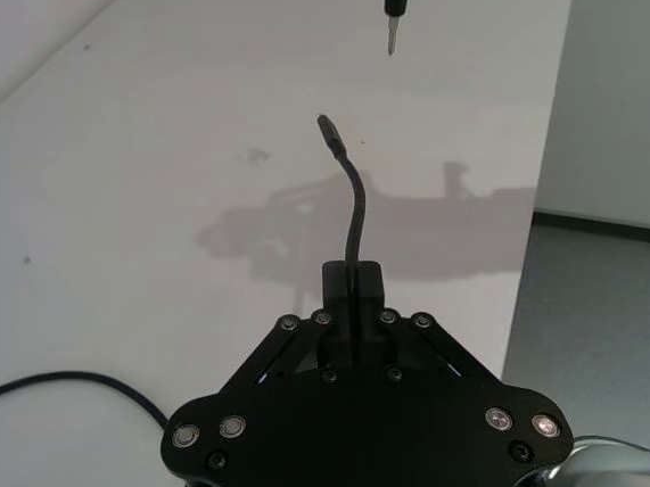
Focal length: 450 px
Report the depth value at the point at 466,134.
From where the picture was taken, the point at 466,134 is about 338 mm away.
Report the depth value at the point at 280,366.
From where the picture was taken, the point at 280,366 is about 133 mm away.
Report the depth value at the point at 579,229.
From where the picture was taken, the point at 579,229 is about 1189 mm away.
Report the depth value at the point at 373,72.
From where the picture was taken, the point at 373,72 is about 400 mm away.
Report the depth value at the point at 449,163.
From where the picture was taken, the point at 449,163 is about 324 mm away.
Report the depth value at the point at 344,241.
From where the picture was taken, the point at 344,241 is about 298 mm away.
